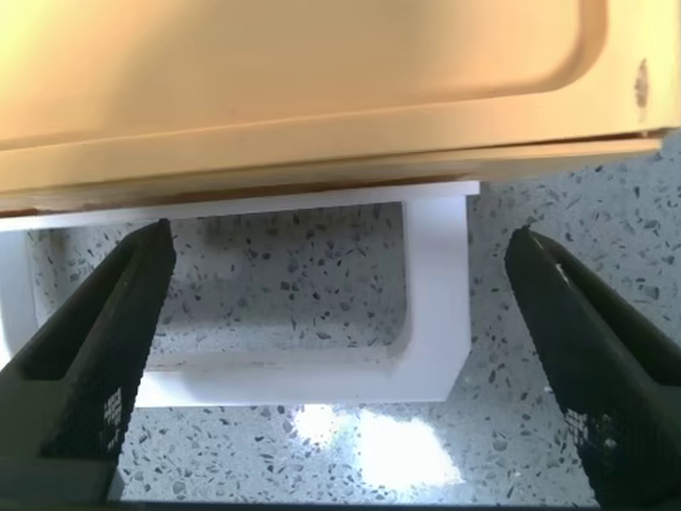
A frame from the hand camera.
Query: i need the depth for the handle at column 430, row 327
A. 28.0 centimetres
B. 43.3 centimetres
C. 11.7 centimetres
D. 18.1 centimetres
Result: C.
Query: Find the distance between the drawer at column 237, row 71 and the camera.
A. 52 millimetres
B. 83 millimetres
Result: B.
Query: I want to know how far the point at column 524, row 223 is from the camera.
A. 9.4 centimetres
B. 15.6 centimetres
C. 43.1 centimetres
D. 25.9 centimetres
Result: B.
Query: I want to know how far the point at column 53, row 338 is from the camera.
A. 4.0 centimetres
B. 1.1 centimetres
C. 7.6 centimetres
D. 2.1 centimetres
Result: C.
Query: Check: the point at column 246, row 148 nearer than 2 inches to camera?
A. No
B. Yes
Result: A.
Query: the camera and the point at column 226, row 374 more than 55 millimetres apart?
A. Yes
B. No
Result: A.
